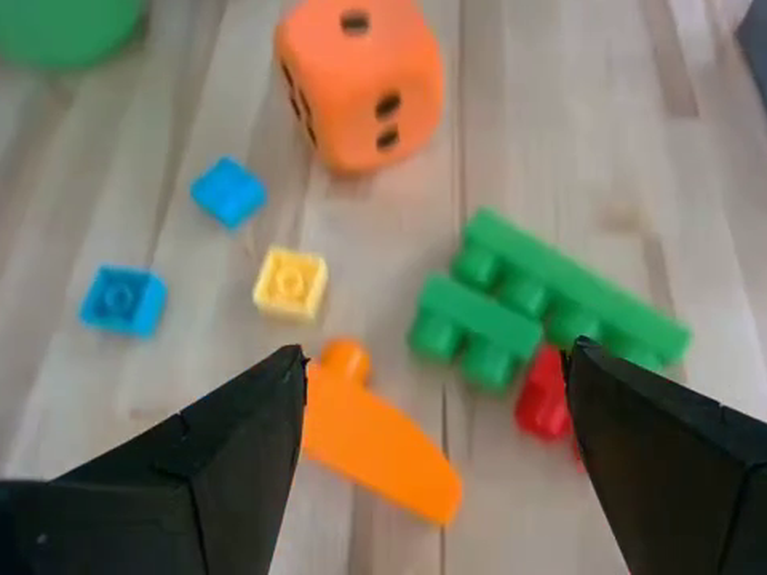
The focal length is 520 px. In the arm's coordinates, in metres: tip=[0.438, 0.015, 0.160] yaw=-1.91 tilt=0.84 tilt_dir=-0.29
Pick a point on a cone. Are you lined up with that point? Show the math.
Cone: at (374, 440)
Where the gripper would land if lowered straight down: (434, 466)
Error right in the image ≈ -0.027 m
Error up in the image ≈ 0.012 m
Image right, in the arm's axes = (cos(yaw), sin(yaw)) = (cos(-1.91), sin(-1.91)) = (-0.333, -0.943)
Image up, in the arm's axes = (-sin(yaw), cos(yaw)) = (0.943, -0.333)
Move = error right * image right + error up * image up = -0.027 * (-0.333, -0.943) + 0.012 * (0.943, -0.333) = (0.020, 0.021) m
New position = tip + move = (0.438, 0.015) + (0.020, 0.021) = (0.458, 0.036) m
Length of the move = sqrt(0.020^2 + 0.021^2) = 0.029 m
Lined up (within 0.02 m)? 0.029 >= 0.02, so no
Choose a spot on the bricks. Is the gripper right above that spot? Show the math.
Bricks: at (544, 304)
Where the gripper would land if lowered straight down: (434, 466)
Error right in the image ≈ 0.059 m
Error up in the image ≈ 0.081 m
Image right, in the arm's axes = (cos(yaw), sin(yaw)) = (cos(-1.91), sin(-1.91)) = (-0.333, -0.943)
Image up, in the arm's axes = (-sin(yaw), cos(yaw)) = (0.943, -0.333)
Move = error right * image right + error up * image up = 0.059 * (-0.333, -0.943) + 0.081 * (0.943, -0.333) = (0.057, -0.083) m
New position = tip + move = (0.438, 0.015) + (0.057, -0.083) = (0.495, -0.068) m
Length of the move = sqrt(0.057^2 + (-0.083)^2) = 0.101 m
Lined up (within 0.02 m)? 0.101 >= 0.02, so no
